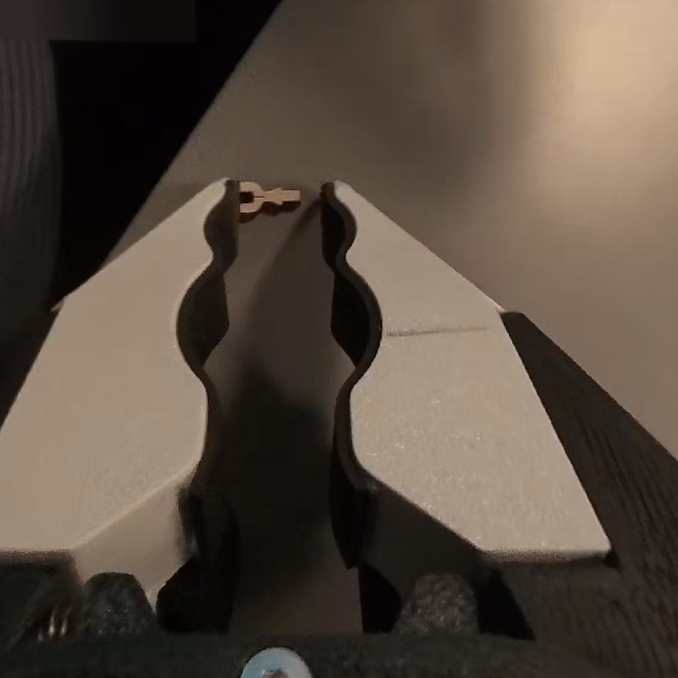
Q1. Which one is more in the foreground, the point at (193, 519) or the point at (394, 255)?
A1. The point at (193, 519).

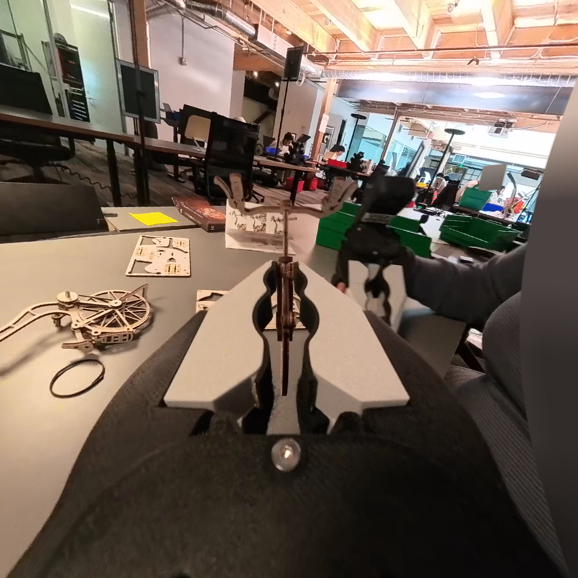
Q2. Which one is more in the foreground, the point at (236, 302) or the point at (285, 347)?
A2. The point at (236, 302).

